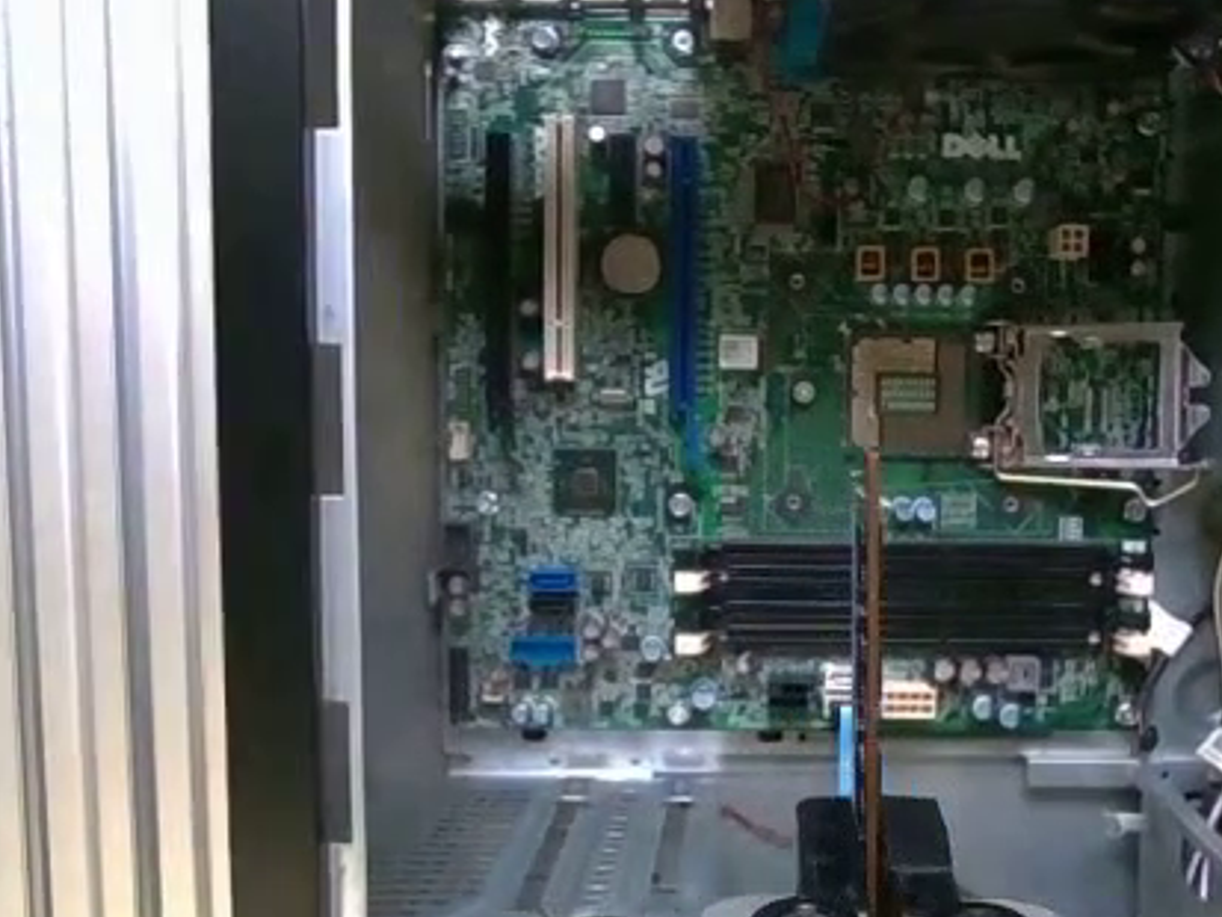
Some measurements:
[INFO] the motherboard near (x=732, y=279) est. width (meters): 0.243
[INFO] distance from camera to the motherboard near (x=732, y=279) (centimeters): 39.5
